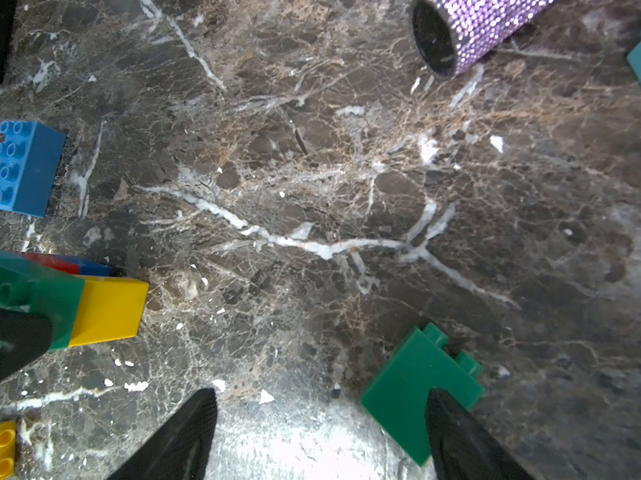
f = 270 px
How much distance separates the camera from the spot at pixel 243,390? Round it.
14 centimetres

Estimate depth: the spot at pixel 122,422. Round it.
16 centimetres

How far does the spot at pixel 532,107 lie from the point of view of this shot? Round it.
13 centimetres

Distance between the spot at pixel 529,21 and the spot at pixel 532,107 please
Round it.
3 centimetres

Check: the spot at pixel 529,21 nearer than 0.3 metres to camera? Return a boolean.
true

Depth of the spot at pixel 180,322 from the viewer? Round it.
16 centimetres

